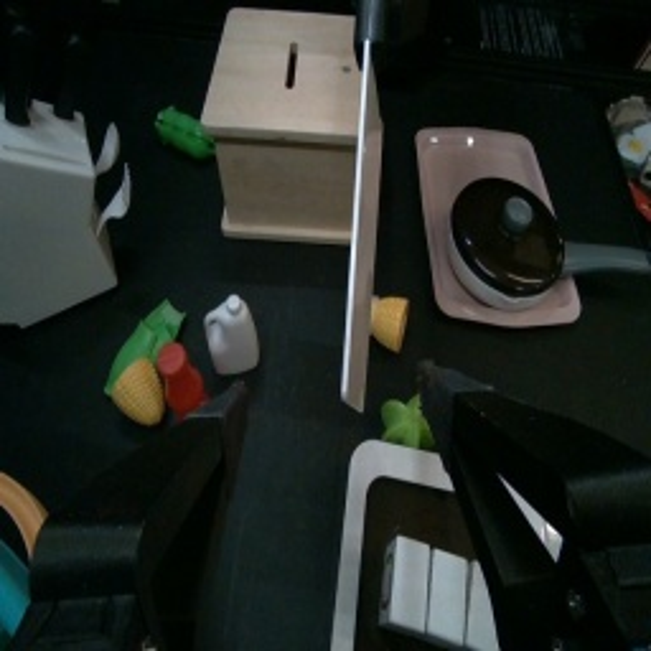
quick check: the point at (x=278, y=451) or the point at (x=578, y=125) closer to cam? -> the point at (x=278, y=451)
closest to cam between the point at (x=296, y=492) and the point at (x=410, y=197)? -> the point at (x=296, y=492)
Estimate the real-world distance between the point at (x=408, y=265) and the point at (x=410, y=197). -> 7.3 centimetres
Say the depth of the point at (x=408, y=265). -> 39.9 centimetres
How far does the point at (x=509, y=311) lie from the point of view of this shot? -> 37.0 centimetres
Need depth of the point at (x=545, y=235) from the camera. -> 36.5 centimetres
